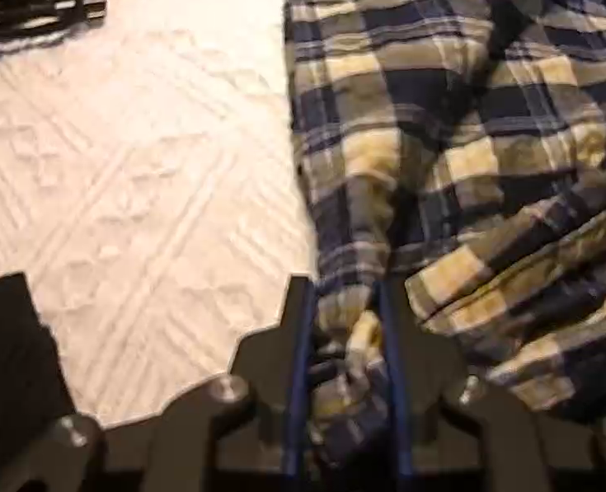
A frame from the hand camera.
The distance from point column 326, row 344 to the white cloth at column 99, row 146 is 97 mm.
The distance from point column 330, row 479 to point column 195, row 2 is 183 mm.
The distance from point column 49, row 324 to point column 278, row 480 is 87 mm.
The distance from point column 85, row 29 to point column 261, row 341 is 157 mm.
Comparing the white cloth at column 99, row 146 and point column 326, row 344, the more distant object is the white cloth at column 99, row 146.
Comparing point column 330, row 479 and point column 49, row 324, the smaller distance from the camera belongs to point column 330, row 479.
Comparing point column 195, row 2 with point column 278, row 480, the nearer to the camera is point column 278, row 480.
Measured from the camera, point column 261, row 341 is 96 mm away.
